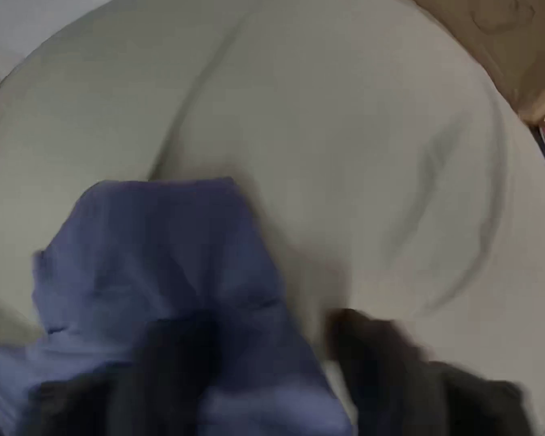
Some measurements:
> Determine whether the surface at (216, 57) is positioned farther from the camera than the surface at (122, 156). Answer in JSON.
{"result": true}
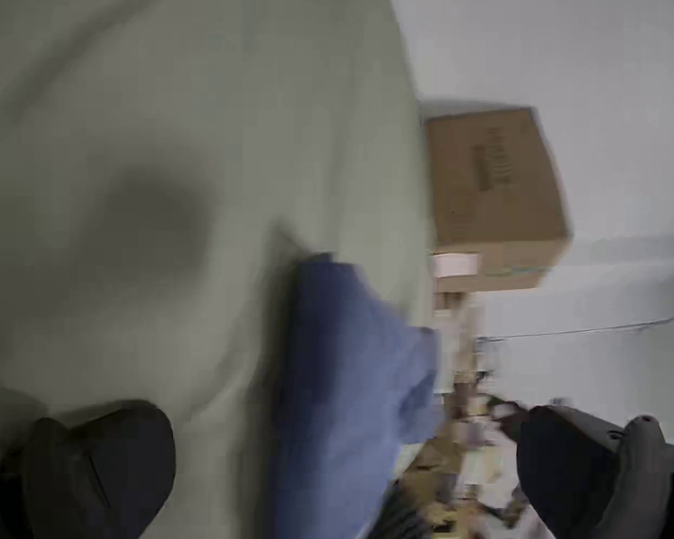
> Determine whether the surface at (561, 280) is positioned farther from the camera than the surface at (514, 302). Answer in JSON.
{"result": false}
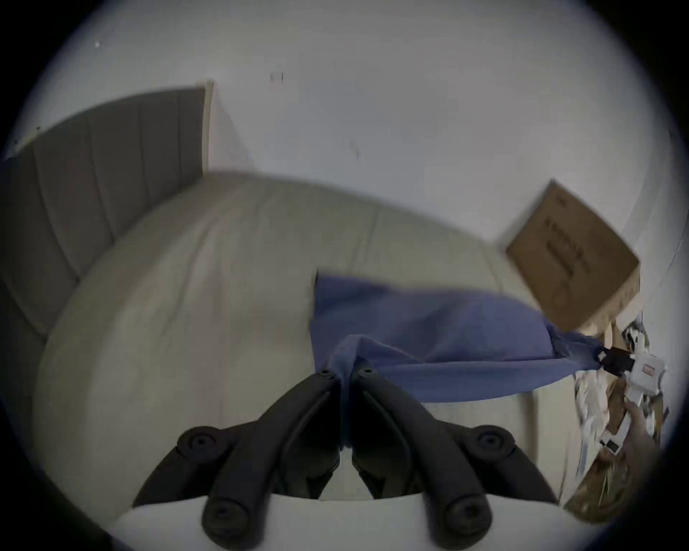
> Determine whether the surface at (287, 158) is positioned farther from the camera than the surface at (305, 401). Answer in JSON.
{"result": true}
